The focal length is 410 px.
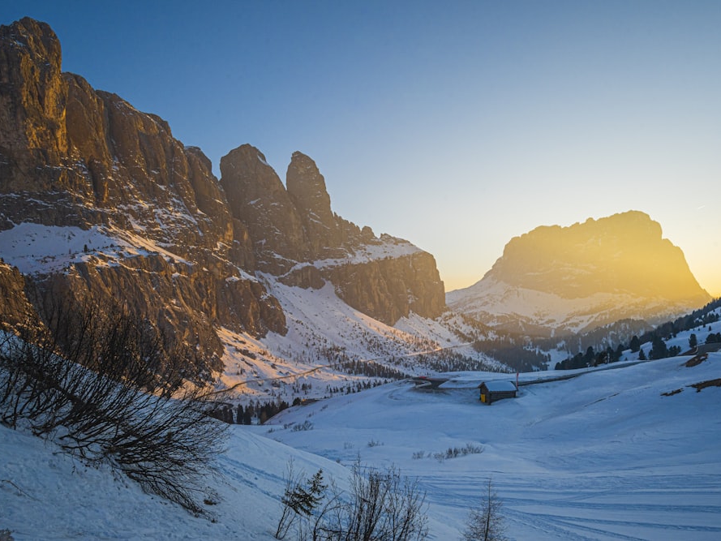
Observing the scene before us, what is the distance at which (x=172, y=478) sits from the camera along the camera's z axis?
9.08m

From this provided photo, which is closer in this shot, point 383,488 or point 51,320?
point 51,320

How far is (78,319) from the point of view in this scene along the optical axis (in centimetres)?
1023

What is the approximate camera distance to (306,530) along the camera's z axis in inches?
383

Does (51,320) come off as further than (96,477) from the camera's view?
Yes

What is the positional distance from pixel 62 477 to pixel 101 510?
99cm

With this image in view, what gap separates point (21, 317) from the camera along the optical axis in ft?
32.7

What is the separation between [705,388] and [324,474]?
119 feet

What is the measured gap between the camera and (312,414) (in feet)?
242

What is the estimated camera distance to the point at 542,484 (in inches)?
921

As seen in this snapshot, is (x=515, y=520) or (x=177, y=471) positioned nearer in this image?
(x=177, y=471)

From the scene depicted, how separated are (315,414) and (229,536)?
68858 millimetres

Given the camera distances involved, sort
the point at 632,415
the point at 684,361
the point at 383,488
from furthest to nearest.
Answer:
the point at 684,361
the point at 632,415
the point at 383,488

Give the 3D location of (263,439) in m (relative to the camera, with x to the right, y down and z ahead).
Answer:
(-5.04, 8.67, 21.00)

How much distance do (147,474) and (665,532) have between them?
60.4 ft

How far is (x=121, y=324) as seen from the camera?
944 centimetres

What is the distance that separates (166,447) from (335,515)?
5.95 meters

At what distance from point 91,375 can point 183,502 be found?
338cm

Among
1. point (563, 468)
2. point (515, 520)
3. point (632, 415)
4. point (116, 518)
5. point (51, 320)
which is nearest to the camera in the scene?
point (116, 518)

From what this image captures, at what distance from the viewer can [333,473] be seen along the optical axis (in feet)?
62.6

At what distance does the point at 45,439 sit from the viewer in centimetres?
761

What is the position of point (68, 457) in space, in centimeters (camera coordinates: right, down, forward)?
(-546, 350, 749)

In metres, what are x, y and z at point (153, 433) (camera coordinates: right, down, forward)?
(-4.38, 3.45, 8.54)
